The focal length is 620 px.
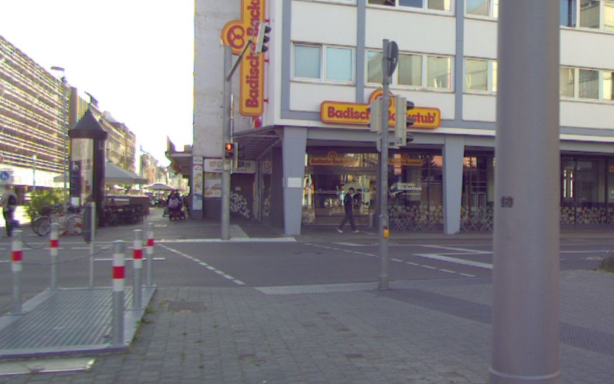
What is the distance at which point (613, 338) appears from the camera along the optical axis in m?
7.07

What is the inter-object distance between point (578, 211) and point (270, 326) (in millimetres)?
24144

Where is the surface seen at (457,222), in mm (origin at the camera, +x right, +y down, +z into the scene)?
(5871, 1151, 23848)

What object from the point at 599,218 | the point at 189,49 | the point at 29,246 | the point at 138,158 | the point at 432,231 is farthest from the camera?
the point at 138,158

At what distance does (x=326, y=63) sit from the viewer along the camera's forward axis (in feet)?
74.7

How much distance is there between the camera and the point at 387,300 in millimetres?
10164

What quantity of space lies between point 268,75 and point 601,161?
60.2 feet

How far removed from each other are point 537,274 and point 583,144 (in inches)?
982

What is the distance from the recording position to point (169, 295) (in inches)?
457

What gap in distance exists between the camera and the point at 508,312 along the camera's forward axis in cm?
404

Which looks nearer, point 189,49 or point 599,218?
point 599,218

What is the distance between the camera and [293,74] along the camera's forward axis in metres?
22.6

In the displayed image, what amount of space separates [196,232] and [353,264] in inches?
418

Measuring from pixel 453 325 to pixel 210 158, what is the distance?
29.1 m

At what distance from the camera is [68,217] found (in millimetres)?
25041

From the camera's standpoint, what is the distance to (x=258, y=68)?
24380mm

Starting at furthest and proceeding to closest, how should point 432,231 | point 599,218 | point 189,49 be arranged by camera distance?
point 189,49 > point 599,218 > point 432,231

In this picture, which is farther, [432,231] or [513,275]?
[432,231]

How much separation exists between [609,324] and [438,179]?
21.2 m

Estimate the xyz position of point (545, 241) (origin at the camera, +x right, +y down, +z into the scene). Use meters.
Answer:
(1.61, 0.32, 4.03)

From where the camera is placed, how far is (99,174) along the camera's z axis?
31.1 m

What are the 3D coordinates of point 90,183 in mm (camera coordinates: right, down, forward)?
(-9847, -385, 30825)

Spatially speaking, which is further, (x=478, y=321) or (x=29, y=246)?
(x=29, y=246)
